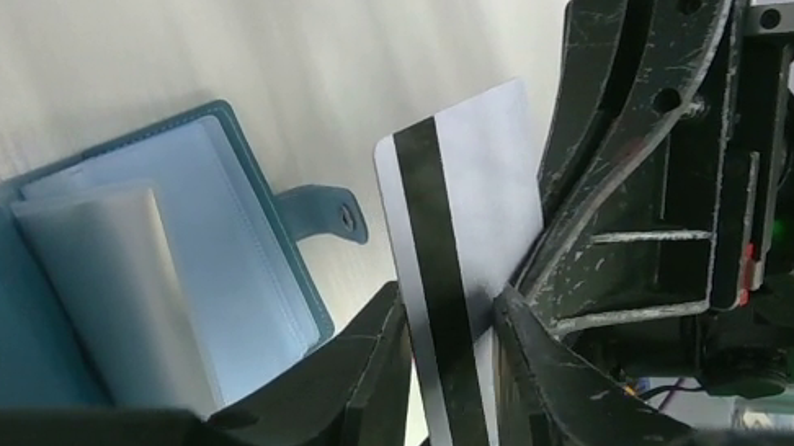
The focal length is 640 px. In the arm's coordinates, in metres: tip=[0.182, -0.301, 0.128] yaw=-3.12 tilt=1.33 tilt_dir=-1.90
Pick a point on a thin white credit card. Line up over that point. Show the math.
Thin white credit card: pixel (456, 170)
Going straight down, the gripper lands at: (448, 302)
Error right in the image ≈ -0.016 m
Error up in the image ≈ 0.024 m
Image right, in the arm's axes = (cos(yaw), sin(yaw)) = (cos(-3.12), sin(-3.12)) = (-1.000, -0.022)
Image up, in the arm's axes = (-sin(yaw), cos(yaw)) = (0.022, -1.000)
Move = error right * image right + error up * image up = -0.016 * (-1.000, -0.022) + 0.024 * (0.022, -1.000) = (0.017, -0.024) m
Goal = tip + move = (0.182, -0.301) + (0.017, -0.024) = (0.199, -0.325) m
Distance to move = sqrt(0.017^2 + (-0.024)^2) = 0.029 m
Lined up before the move (within 0.02 m)? 0.029 >= 0.02, so no
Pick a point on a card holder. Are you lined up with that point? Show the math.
Card holder: pixel (133, 275)
Going straight down, the gripper lands at: (448, 302)
Error right in the image ≈ -0.028 m
Error up in the image ≈ 0.013 m
Image right, in the arm's axes = (cos(yaw), sin(yaw)) = (cos(-3.12), sin(-3.12)) = (-1.000, -0.022)
Image up, in the arm's axes = (-sin(yaw), cos(yaw)) = (0.022, -1.000)
Move = error right * image right + error up * image up = -0.028 * (-1.000, -0.022) + 0.013 * (0.022, -1.000) = (0.028, -0.012) m
Goal = tip + move = (0.182, -0.301) + (0.028, -0.012) = (0.210, -0.313) m
Distance to move = sqrt(0.028^2 + (-0.012)^2) = 0.030 m
Lined up (within 0.02 m)? 0.030 >= 0.02, so no
